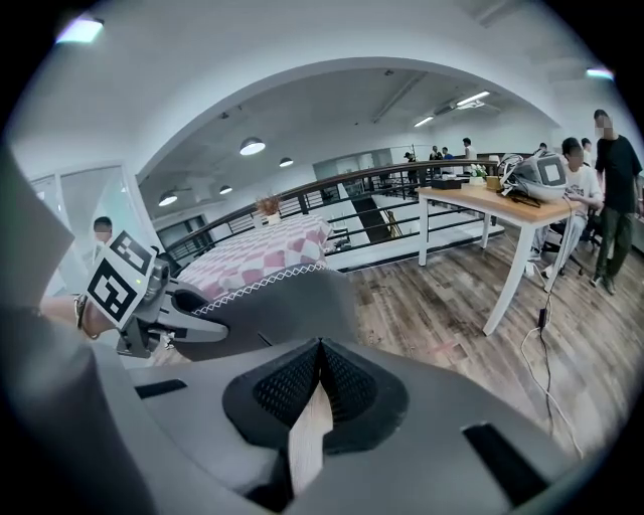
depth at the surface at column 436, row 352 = 67.7 cm.
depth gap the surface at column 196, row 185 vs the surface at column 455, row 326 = 320.3 cm.
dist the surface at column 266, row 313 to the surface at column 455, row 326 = 114.3 cm.
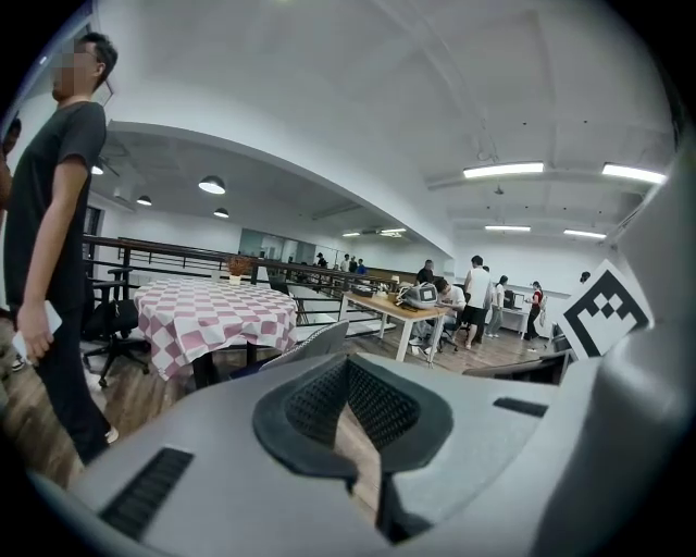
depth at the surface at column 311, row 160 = 177.3 cm.
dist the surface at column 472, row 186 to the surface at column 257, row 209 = 660.8 cm.
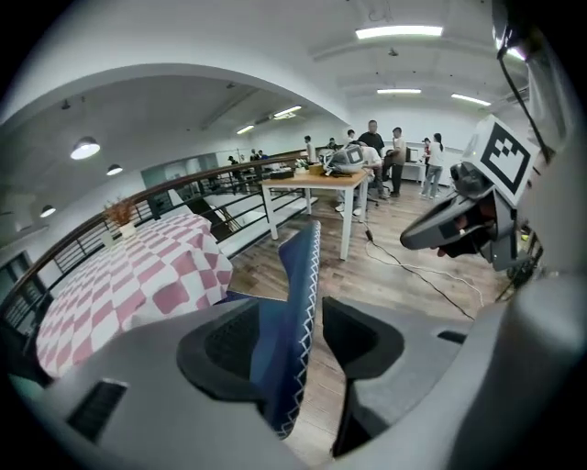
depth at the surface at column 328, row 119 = 441.6 cm.
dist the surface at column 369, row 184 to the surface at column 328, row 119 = 422.2 cm.
